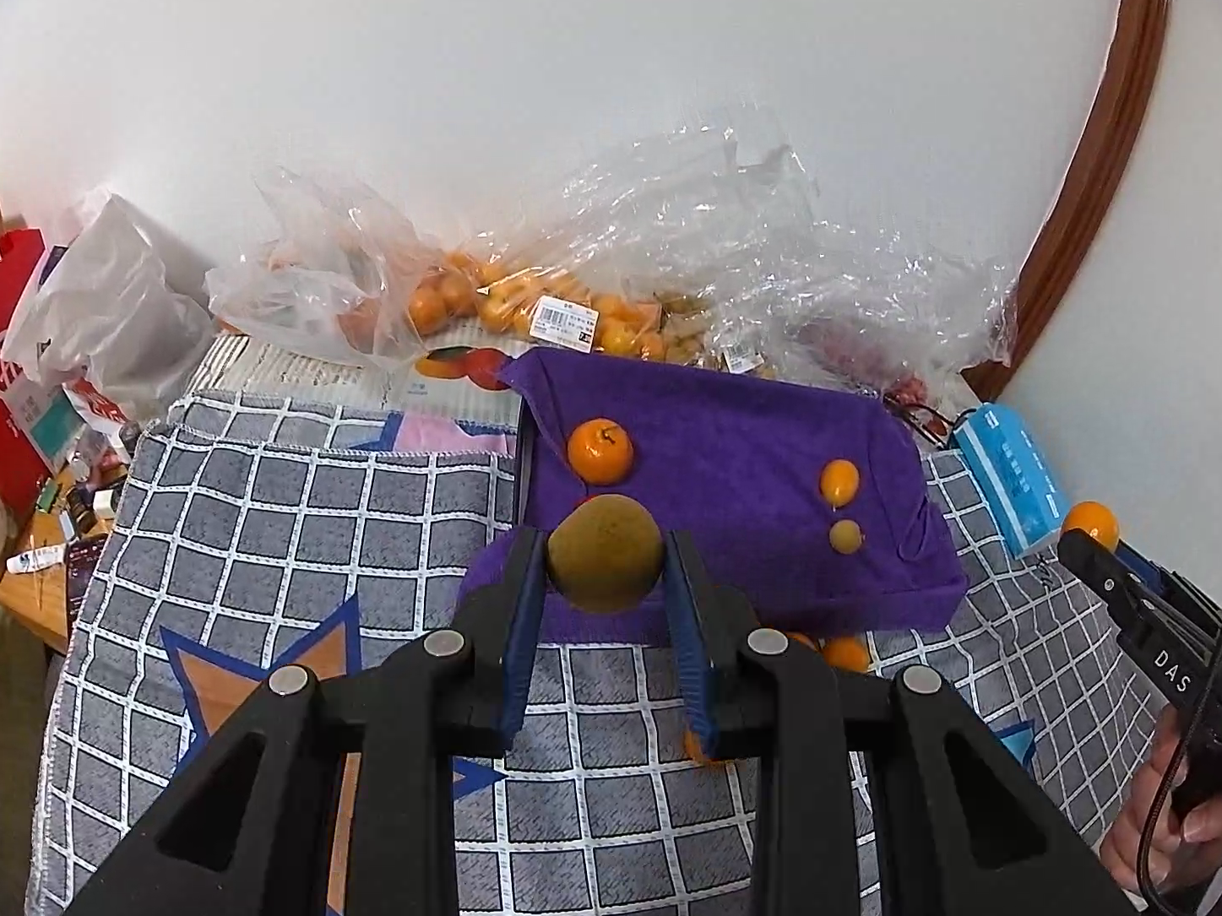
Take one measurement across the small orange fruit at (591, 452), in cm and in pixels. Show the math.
True size ~ 4.2 cm
Edges: (567, 452), (632, 452)
Size in the image = 632 - 567 = 65 px
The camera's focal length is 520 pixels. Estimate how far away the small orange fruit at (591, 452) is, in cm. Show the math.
Depth = focal length * true size / size in the image = 520 * 4.2 / 65 = 33.6 cm
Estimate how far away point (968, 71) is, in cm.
35.9
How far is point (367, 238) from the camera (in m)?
0.277
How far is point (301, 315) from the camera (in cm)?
27.7
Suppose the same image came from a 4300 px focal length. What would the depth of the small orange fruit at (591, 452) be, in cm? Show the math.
Depth = focal length * true size / size in the image = 4300 * 4.2 / 65 = 277.8 cm
